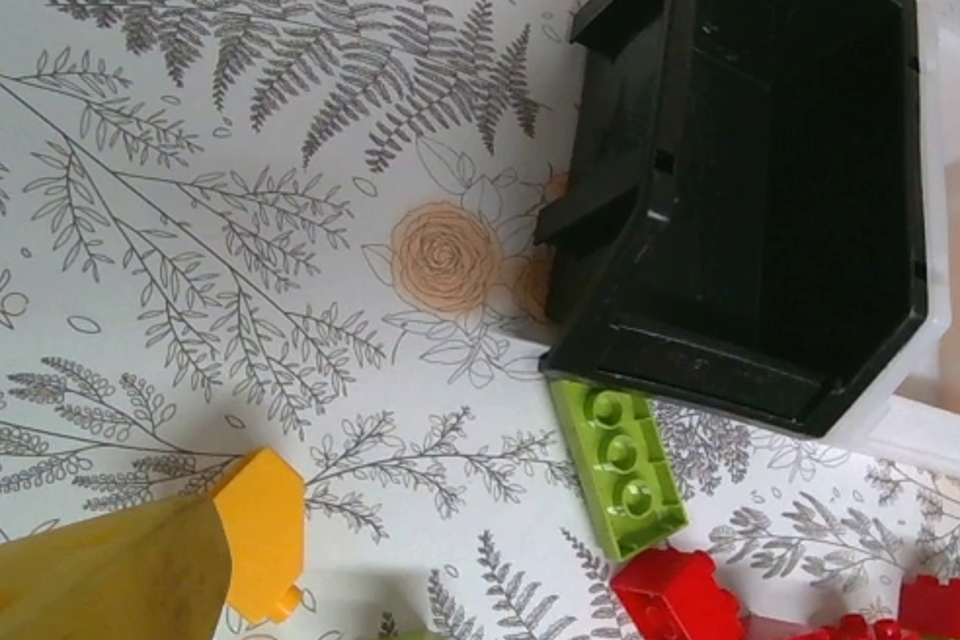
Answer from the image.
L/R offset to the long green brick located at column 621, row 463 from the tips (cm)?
Right by 0.9 centimetres.
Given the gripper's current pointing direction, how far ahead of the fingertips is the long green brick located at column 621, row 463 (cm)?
13.9 centimetres.
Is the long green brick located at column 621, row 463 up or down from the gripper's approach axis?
Down.
